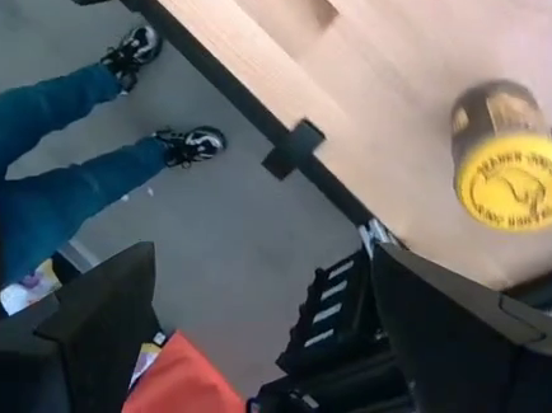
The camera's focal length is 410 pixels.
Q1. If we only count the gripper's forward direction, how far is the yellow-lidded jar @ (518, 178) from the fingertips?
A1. 0.084 metres

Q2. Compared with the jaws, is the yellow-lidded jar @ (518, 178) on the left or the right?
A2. right

